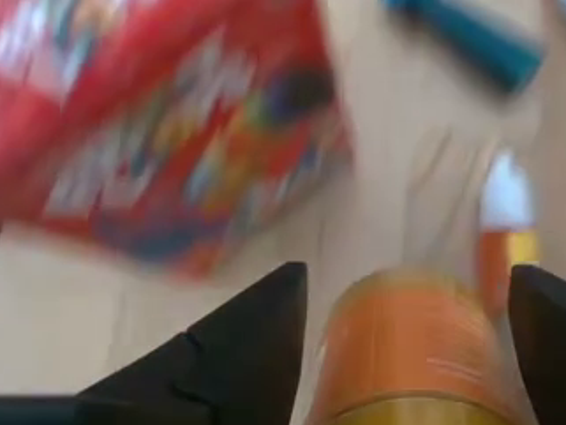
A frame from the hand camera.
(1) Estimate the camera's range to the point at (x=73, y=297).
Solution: Approximately 21.5 cm.
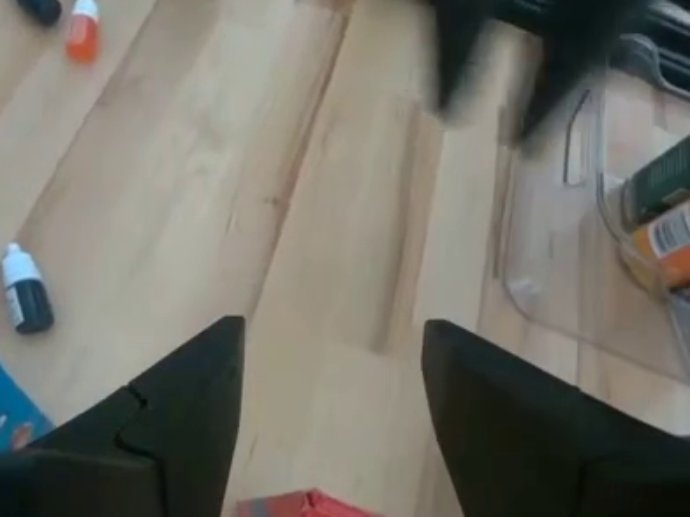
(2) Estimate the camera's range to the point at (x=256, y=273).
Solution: Approximately 33.4 cm.
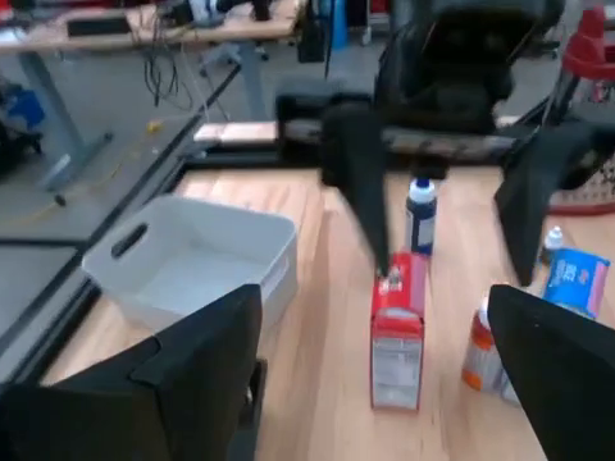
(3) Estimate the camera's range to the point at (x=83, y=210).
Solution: Approximately 229.5 cm.
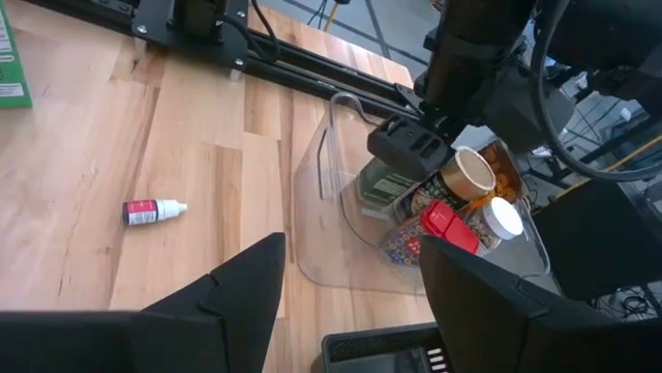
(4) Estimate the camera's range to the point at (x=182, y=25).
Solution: Approximately 38.2 cm.
